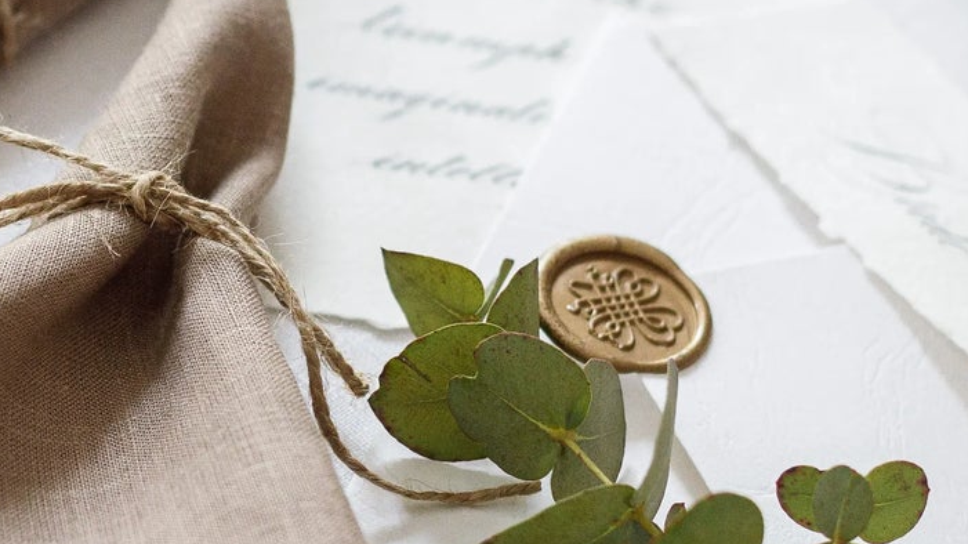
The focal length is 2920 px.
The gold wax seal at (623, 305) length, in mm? 28 millimetres
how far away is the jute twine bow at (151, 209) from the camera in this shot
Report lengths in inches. 17.5 inches
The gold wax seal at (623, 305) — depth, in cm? 46.6 centimetres
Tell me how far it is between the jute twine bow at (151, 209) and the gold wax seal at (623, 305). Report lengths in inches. 3.2 inches
